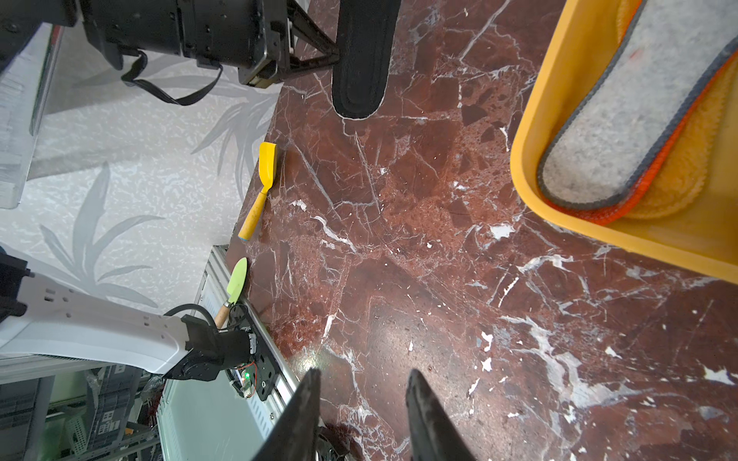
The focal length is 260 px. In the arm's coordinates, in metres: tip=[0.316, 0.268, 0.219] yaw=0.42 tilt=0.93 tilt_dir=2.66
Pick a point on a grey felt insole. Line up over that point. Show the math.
Grey felt insole: pixel (636, 93)
Spot straight below the gripper: (500, 327)
Offset right in the picture ≈ 0.114 m
Offset up in the picture ≈ 0.162 m
Picture right, in the arm's axes = (cos(yaw), sin(yaw)) = (cos(0.42), sin(0.42)) = (0.913, 0.408)
Picture up, in the arm's axes = (-sin(yaw), cos(yaw)) = (-0.408, 0.913)
Move = offset right · picture right + offset up · picture up = 0.114 · (0.913, 0.408) + 0.162 · (-0.408, 0.913) = (0.038, 0.194) m
Target = tip + move = (0.316, 0.268) + (0.038, 0.194) = (0.354, 0.462) m
Distance to move = √(0.038² + 0.194²) = 0.198 m
Lined up already (within 0.02 m)? 0.198 ≥ 0.02, so no
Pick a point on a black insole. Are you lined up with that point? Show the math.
Black insole: pixel (367, 20)
Spot straight below the gripper: (500, 327)
Offset right in the picture ≈ -0.082 m
Offset up in the picture ≈ 0.310 m
Picture right, in the arm's axes = (cos(yaw), sin(yaw)) = (cos(0.42), sin(0.42)) = (0.913, 0.408)
Picture up, in the arm's axes = (-sin(yaw), cos(yaw)) = (-0.408, 0.913)
Move = offset right · picture right + offset up · picture up = -0.082 · (0.913, 0.408) + 0.310 · (-0.408, 0.913) = (-0.201, 0.250) m
Target = tip + move = (0.316, 0.268) + (-0.201, 0.250) = (0.115, 0.518) m
Distance to move = √((-0.201)² + 0.250²) = 0.321 m
Lined up (within 0.02 m)? 0.321 ≥ 0.02, so no
